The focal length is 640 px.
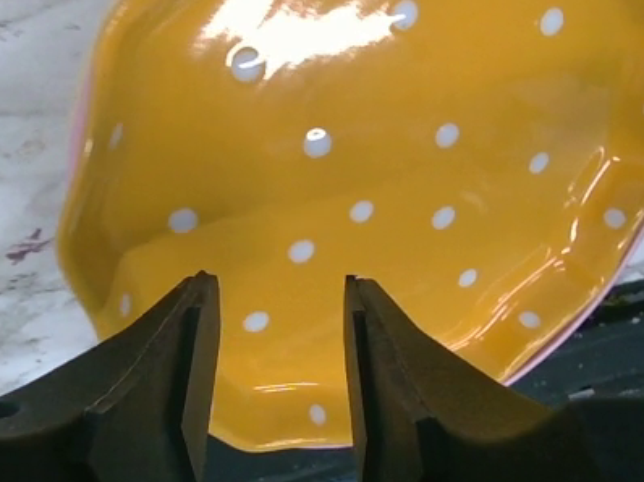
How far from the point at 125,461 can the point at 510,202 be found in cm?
17.2

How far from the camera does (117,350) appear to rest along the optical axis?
0.318 feet

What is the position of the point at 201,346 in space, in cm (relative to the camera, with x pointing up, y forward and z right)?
(-2.0, 12.3, -2.3)

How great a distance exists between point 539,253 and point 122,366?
0.184 m

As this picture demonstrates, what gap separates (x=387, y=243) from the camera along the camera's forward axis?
20.4 cm

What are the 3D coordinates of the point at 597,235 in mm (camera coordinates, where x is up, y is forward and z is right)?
(2, 233, 101)

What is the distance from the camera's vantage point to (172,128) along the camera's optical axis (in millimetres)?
156

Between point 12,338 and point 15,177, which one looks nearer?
point 15,177

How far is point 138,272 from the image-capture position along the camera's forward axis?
0.566 ft

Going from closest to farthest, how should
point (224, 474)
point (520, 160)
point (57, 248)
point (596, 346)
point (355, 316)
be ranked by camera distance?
point (355, 316) → point (57, 248) → point (520, 160) → point (224, 474) → point (596, 346)

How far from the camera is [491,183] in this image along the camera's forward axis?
209 millimetres

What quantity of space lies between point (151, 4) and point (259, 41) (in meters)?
0.028

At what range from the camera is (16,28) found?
16.4 centimetres

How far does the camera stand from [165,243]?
0.565 feet

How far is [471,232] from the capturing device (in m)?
0.217

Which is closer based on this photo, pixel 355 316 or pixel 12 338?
pixel 355 316

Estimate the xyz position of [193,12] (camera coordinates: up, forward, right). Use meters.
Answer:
(0.053, 0.143, -0.030)

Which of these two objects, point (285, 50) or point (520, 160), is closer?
point (285, 50)

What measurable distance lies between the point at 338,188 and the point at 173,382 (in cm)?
9.5

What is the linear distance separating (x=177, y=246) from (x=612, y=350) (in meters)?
0.263

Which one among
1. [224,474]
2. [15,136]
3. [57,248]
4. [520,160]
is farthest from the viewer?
[224,474]

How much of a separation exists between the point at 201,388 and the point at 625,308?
0.274 metres

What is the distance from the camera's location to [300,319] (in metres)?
0.207
